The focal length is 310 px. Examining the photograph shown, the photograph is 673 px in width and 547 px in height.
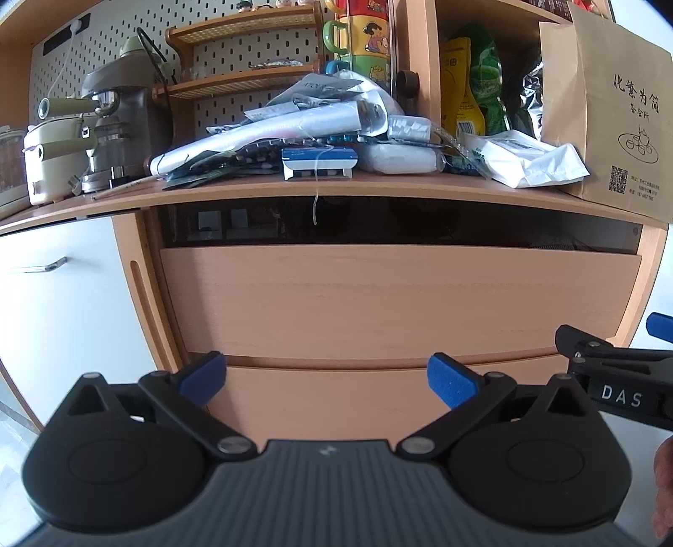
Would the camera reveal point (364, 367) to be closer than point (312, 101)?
No

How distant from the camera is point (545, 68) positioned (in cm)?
29.3

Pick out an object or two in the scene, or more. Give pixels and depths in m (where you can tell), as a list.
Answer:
- coffee machine (114, 122): 0.404 m
- blue box (320, 162): 0.247 m
- plastic roll (269, 135)
- white cabinet door (63, 295): 0.353 m
- countertop (379, 185): 0.268 m

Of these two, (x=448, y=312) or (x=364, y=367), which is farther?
(x=364, y=367)

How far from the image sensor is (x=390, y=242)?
1.075ft

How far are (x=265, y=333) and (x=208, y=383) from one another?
27.5cm

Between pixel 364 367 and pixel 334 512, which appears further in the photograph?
pixel 364 367

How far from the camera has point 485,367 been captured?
15.73 inches

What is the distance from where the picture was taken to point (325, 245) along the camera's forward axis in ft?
1.074

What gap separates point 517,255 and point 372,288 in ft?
0.594

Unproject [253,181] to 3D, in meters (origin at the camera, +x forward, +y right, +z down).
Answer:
(0.278, -0.070, -0.090)

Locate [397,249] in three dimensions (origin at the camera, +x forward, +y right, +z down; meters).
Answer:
(0.326, 0.074, -0.030)

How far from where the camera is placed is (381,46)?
379 mm

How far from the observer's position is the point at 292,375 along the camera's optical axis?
40.6 cm

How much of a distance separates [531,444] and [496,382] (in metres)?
0.034

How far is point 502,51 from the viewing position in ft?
1.434

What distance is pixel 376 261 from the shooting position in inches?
13.09

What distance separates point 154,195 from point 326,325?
0.802 ft
